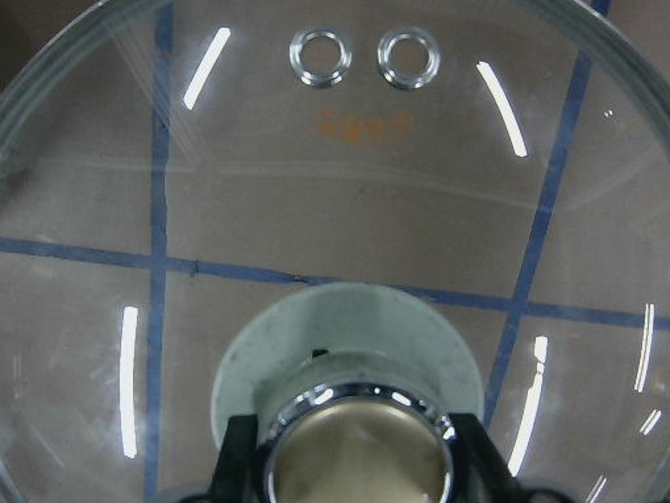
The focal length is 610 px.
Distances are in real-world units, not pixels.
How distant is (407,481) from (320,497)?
0.063ft

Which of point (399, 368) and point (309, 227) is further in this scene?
point (309, 227)

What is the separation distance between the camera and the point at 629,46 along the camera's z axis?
0.17 meters

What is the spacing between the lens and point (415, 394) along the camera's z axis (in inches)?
5.39

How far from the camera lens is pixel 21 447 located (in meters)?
0.20

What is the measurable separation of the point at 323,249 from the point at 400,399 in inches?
10.07

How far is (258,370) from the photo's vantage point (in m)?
0.16

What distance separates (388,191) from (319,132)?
0.06 m

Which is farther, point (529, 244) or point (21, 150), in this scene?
point (529, 244)

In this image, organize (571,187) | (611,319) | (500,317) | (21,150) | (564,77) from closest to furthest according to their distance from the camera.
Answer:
1. (21,150)
2. (564,77)
3. (571,187)
4. (611,319)
5. (500,317)

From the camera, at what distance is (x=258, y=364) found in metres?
0.16

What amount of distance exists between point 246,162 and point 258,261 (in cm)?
7.7

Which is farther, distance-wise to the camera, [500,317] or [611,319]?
[500,317]

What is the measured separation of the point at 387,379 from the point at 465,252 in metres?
0.27

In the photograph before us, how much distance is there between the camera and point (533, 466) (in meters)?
0.39

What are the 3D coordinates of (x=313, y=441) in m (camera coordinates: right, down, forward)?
(-0.005, 0.041, 0.135)

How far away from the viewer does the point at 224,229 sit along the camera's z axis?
0.38 metres

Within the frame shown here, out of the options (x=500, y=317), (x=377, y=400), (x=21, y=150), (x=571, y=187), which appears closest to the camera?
(x=377, y=400)

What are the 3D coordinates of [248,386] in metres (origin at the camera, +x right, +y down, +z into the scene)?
(-0.022, 0.034, 0.157)

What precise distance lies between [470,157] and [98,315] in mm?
245

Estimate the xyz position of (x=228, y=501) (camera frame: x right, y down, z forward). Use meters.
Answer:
(-0.020, 0.047, 0.117)

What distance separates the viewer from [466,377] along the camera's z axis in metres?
0.16

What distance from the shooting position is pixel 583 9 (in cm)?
17.2
